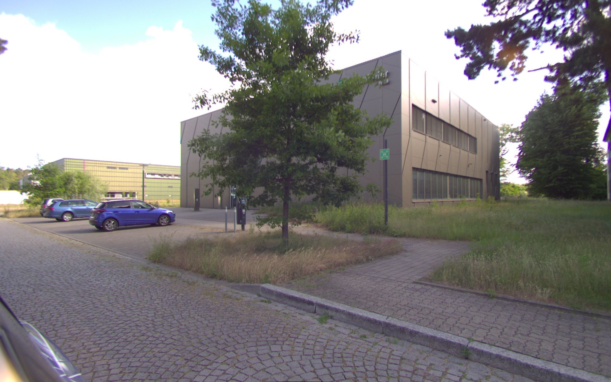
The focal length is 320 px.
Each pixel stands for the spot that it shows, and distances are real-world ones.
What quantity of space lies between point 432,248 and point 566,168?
142 ft

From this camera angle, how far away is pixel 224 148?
718 centimetres

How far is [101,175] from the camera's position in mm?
78734

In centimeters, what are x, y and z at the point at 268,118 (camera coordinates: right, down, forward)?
(-72, -153, 697)

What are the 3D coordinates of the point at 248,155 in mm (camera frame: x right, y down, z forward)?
(-1315, -844, 8017)

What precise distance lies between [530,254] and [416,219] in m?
7.25

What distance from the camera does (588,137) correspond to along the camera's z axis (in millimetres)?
40547

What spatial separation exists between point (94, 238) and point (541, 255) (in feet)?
48.3

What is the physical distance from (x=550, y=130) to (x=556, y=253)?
44.5 m

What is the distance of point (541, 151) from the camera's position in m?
40.9

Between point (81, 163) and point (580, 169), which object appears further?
point (81, 163)

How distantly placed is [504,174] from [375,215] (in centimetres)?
7774

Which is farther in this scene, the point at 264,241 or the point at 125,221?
the point at 125,221

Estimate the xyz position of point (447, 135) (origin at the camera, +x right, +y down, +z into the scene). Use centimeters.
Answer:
(1211, -438, 2622)

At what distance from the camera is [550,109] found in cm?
3985

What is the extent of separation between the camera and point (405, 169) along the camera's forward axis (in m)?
19.6

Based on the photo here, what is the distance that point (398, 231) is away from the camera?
37.7 feet

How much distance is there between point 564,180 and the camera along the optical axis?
39.8m

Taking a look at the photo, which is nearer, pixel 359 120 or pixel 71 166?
pixel 359 120

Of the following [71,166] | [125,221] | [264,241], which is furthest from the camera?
[71,166]

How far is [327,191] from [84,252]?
743cm

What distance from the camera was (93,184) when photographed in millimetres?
63205

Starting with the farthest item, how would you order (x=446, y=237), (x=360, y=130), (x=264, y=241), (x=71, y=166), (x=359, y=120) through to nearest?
(x=71, y=166)
(x=446, y=237)
(x=264, y=241)
(x=359, y=120)
(x=360, y=130)
